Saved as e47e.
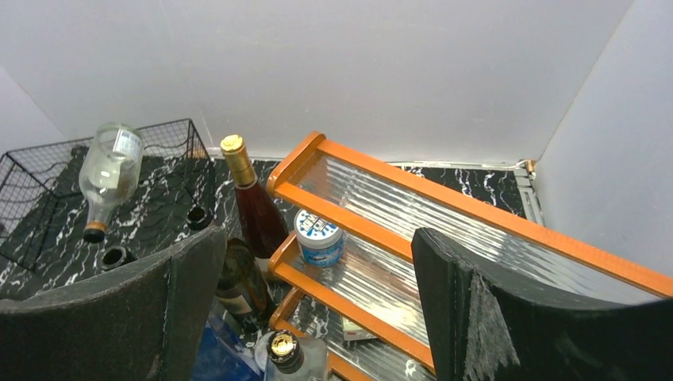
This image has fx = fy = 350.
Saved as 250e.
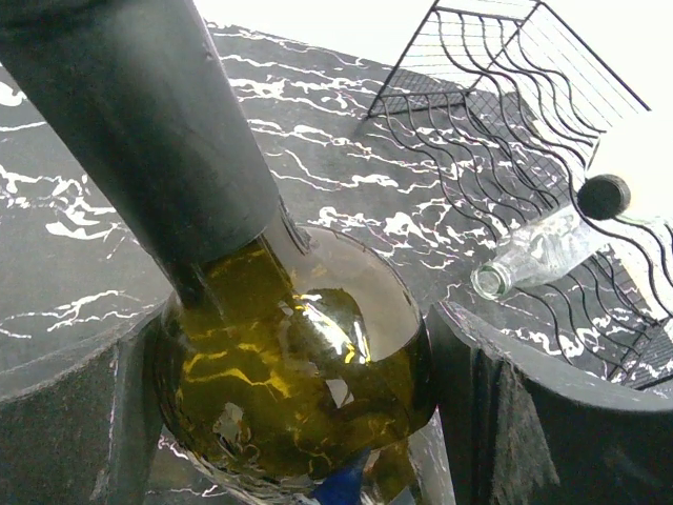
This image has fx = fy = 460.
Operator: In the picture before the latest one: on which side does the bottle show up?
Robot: left
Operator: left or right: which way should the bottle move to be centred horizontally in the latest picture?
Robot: left
